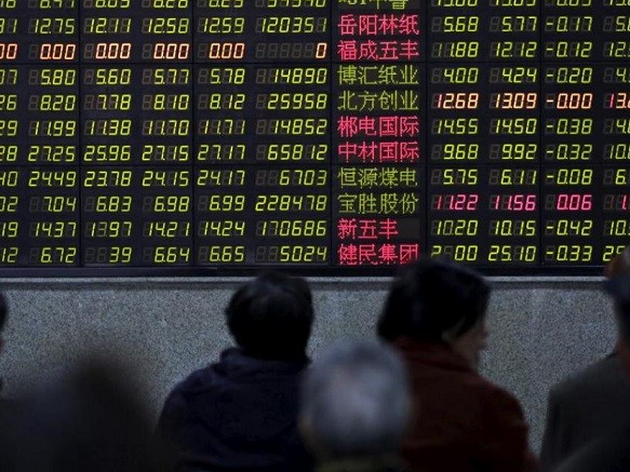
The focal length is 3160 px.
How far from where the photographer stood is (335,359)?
15.0 feet

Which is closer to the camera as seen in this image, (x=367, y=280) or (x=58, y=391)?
(x=58, y=391)

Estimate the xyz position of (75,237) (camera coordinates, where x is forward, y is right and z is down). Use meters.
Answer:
(16.09, -1.22, 0.01)

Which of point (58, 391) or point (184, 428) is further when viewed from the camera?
point (184, 428)

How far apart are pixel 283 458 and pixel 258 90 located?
792 cm

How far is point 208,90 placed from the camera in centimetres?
1609

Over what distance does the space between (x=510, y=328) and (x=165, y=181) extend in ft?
6.28

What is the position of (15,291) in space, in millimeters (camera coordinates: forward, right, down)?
(16022, -1520, 280)

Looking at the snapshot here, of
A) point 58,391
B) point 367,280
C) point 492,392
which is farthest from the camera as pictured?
point 367,280

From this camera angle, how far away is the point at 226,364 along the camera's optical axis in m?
8.74

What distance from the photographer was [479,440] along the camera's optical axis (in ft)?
24.3

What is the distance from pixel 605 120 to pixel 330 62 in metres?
1.45

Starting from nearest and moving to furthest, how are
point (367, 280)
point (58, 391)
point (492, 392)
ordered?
point (58, 391)
point (492, 392)
point (367, 280)

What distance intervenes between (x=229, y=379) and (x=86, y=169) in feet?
24.7

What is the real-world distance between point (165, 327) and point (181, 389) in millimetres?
7352

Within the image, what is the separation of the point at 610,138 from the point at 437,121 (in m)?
0.89

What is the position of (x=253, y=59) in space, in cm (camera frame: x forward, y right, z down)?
(1613, -31, -90)

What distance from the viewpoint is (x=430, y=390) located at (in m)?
7.48

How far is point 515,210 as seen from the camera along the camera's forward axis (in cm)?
1612

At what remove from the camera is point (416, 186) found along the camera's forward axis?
52.7 ft

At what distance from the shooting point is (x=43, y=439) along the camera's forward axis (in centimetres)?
390

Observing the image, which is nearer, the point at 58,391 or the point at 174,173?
the point at 58,391

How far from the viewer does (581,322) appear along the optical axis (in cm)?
1613
